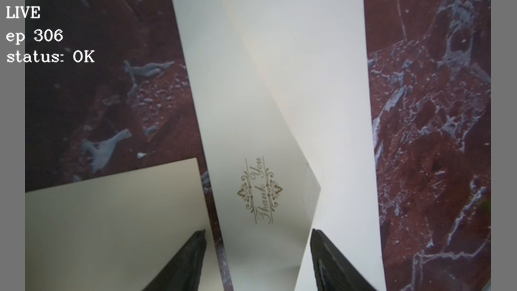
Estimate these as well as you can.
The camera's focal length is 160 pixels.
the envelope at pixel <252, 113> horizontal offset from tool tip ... 0.3 centimetres to the left.
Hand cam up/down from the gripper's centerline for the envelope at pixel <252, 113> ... Up.
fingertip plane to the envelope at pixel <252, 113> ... 3.2 centimetres.
